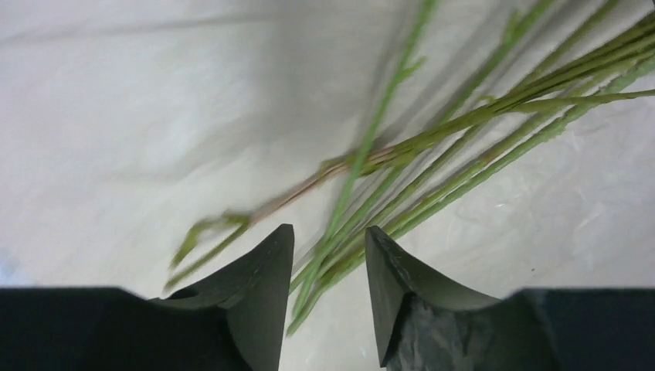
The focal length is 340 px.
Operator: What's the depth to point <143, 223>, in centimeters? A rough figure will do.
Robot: 20 centimeters.
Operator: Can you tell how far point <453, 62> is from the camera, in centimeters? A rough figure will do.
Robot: 16 centimeters.
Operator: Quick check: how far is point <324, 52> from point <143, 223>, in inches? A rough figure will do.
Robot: 6 inches.
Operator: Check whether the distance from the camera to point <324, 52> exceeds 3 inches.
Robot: Yep.
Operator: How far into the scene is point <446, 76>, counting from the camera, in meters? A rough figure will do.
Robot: 0.17 meters.
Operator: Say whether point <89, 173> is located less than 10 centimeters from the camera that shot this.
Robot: Nope.
